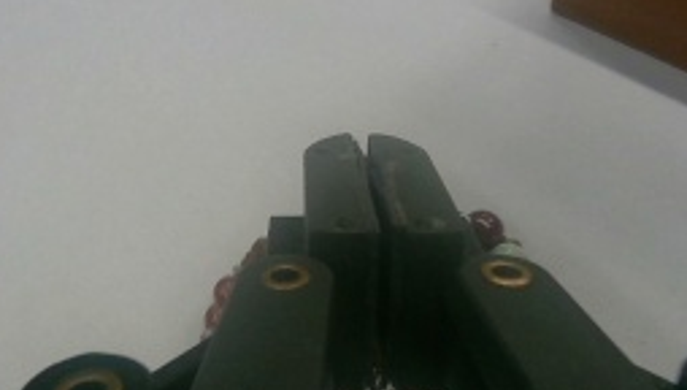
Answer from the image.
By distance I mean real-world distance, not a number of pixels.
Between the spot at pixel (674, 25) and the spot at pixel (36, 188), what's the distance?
19.0 cm
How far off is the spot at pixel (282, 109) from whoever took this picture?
18.1 cm
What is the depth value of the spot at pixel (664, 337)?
13.2 cm
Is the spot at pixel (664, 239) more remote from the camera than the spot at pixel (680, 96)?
No
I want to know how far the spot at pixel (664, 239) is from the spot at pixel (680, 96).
5.0 cm
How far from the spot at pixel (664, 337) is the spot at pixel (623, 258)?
2.0 cm
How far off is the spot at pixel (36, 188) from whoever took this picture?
17.0 cm
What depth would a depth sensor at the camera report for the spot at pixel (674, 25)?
16.8 cm
